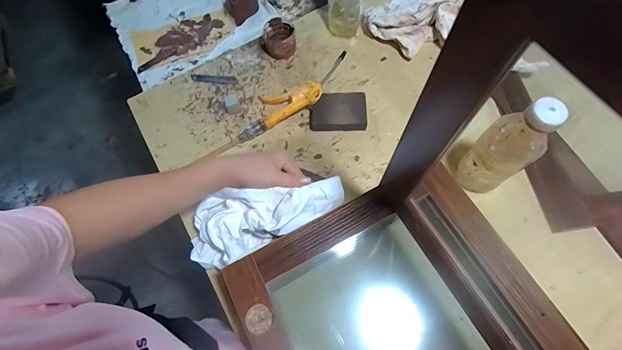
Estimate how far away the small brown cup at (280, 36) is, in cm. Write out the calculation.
Opposite edges: (277, 17), (277, 60)
True span ~ 8.7 cm
Span in the image = 60 - 17 = 43 px
Focal length ~ 330 px
Depth = focal length * true span / span in the image = 330 * 8.7 / 43 = 66.8 cm
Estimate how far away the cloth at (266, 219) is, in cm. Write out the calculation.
Opposite edges: (190, 256), (340, 178)
True span ~ 25.6 cm
Span in the image = sqrt((340 - 190)**2 + (256 - 178)**2) = 169 px
Depth = focal length * true span / span in the image = 330 * 25.6 / 169 = 50.0 cm
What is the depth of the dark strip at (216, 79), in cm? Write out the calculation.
Opposite edges: (191, 77), (237, 80)
True span ~ 9.4 cm
Span in the image = sqrt((237 - 191)**2 + (80 - 77)**2) = 46 px
Depth = focal length * true span / span in the image = 330 * 9.4 / 46 = 67.4 cm
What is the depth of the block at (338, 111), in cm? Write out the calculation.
Opposite edges: (309, 112), (366, 111)
True span ~ 10.5 cm
Span in the image = sqrt((366 - 309)**2 + (112 - 111)**2) = 57 px
Depth = focal length * true span / span in the image = 330 * 10.5 / 57 = 60.8 cm
